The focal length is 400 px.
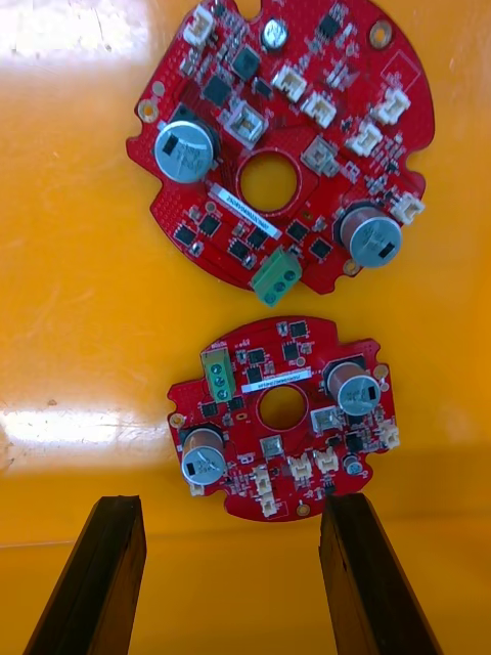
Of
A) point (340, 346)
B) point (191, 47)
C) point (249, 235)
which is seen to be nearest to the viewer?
point (191, 47)

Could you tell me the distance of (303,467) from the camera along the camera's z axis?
16.1 cm

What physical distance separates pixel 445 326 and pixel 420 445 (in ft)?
0.195

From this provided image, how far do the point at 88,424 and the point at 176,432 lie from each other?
0.036 metres

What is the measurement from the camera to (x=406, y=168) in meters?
0.128

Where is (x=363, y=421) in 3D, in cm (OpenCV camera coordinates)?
(5.3, 4.3, 16.6)

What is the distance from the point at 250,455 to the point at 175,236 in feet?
0.306

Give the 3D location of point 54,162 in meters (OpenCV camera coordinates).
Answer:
(-0.058, -0.050, 0.127)

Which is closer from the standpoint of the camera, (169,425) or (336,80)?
(336,80)

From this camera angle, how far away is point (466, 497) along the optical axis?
0.201m

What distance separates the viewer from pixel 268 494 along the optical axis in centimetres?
16.7

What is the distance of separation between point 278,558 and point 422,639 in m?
0.134

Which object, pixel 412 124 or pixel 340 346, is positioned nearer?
pixel 412 124

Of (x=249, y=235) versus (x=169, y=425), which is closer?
(x=249, y=235)

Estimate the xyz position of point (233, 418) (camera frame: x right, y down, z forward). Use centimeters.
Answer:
(-0.1, 4.0, 16.2)

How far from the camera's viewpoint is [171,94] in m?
0.117

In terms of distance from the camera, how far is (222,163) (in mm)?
126

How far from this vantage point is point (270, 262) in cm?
13.8

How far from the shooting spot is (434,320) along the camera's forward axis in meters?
0.163

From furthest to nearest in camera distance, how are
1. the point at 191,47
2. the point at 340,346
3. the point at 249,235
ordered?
the point at 340,346
the point at 249,235
the point at 191,47

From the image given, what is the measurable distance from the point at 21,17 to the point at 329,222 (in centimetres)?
10.9

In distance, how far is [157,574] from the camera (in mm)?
178
